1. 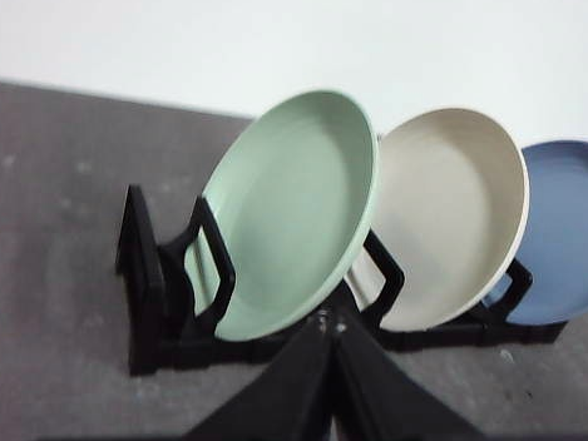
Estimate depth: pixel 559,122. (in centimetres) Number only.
103.9
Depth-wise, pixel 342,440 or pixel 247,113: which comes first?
pixel 342,440
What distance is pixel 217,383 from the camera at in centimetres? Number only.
40.0
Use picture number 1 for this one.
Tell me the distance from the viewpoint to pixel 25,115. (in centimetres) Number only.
63.9
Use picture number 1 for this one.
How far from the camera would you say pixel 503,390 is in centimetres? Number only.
47.3
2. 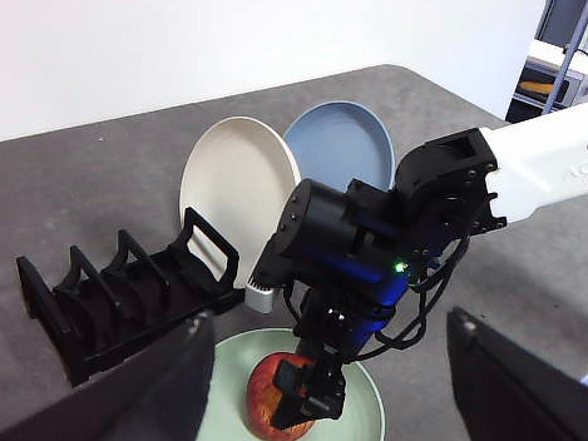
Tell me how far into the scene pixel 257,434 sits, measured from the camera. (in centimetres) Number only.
54.0
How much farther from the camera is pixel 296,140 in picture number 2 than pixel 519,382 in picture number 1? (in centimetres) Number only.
29.5
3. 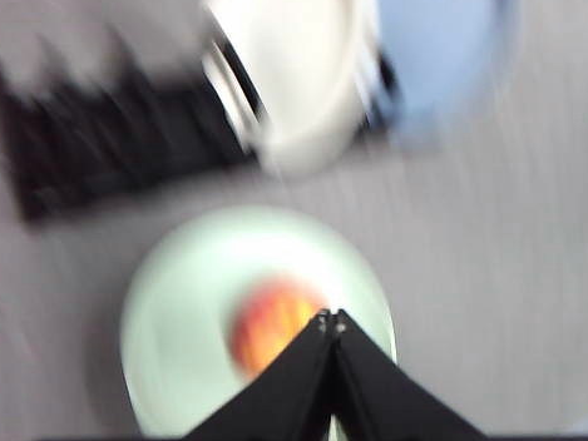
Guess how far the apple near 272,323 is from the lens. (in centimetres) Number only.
37.5
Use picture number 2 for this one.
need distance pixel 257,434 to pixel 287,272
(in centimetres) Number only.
18.4
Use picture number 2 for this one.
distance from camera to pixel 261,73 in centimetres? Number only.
113.7
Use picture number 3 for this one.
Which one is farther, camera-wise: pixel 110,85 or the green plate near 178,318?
pixel 110,85
